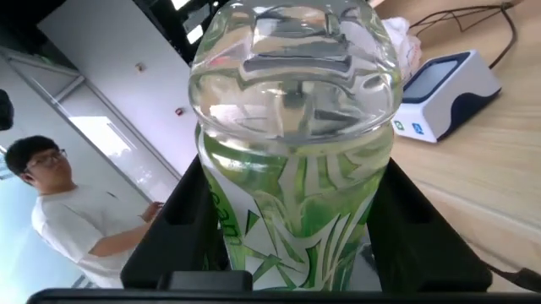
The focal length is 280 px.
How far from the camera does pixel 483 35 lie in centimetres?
53.3

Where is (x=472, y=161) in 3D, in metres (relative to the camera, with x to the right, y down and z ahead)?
(0.228, 0.012, 0.308)

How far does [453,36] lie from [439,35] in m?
0.081

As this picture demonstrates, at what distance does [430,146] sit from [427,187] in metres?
0.081

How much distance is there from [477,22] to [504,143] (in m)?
0.458

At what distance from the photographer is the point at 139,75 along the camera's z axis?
332.2cm

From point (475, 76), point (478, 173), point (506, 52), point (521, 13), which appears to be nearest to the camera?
point (478, 173)

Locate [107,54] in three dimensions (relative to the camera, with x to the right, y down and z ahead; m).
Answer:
(-1.925, -1.150, 3.213)

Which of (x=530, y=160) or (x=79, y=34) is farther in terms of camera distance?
(x=79, y=34)

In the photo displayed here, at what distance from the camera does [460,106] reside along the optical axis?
0.358 m

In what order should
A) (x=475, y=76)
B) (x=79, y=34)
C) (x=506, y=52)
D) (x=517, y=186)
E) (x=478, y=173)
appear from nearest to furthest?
(x=517, y=186), (x=478, y=173), (x=475, y=76), (x=506, y=52), (x=79, y=34)

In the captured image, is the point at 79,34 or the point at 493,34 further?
the point at 79,34

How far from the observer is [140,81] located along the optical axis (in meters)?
3.348

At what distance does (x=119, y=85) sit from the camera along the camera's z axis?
3328mm

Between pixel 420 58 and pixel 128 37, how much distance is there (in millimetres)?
3433

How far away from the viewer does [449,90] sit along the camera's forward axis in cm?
35.2

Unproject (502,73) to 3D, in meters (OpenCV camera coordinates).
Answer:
(0.334, -0.112, 0.393)

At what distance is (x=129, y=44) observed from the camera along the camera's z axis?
321.8cm

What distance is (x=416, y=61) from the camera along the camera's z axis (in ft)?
1.972

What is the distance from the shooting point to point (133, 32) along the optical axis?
10.462 feet

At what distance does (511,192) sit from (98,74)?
153.55 inches

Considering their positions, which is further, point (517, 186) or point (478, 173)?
point (478, 173)

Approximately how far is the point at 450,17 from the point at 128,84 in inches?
135.87
